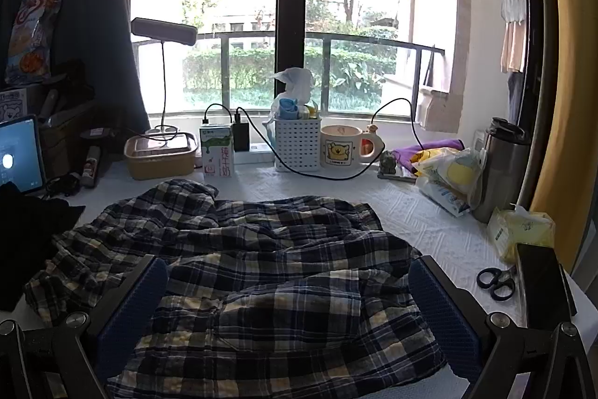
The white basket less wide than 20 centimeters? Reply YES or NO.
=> YES
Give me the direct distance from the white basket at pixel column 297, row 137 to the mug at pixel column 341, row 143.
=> around 9.5 centimeters
